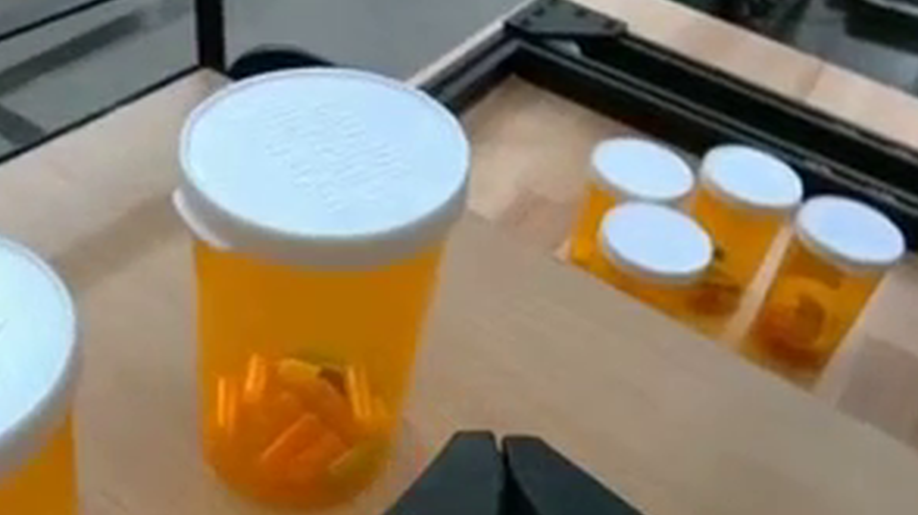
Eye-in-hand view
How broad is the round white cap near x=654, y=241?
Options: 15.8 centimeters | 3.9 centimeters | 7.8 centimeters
3.9 centimeters
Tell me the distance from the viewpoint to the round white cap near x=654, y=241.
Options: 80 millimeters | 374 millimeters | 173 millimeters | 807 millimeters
374 millimeters
